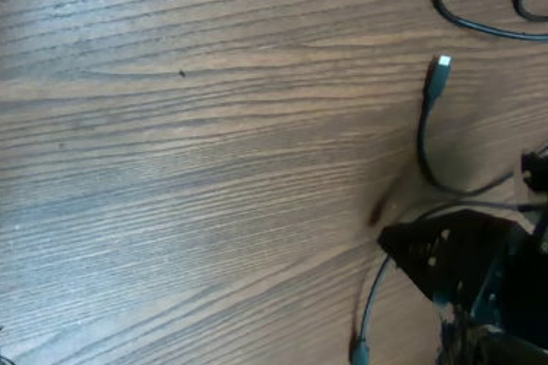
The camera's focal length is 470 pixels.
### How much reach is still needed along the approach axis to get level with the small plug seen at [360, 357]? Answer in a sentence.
The approach-axis offset between the TCP and the small plug seen at [360, 357] is 9.4 in.

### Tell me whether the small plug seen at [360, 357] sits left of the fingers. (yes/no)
No

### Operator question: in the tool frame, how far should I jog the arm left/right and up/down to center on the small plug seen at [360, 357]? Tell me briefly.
You'd move 4.9 in right and 10.7 in down.

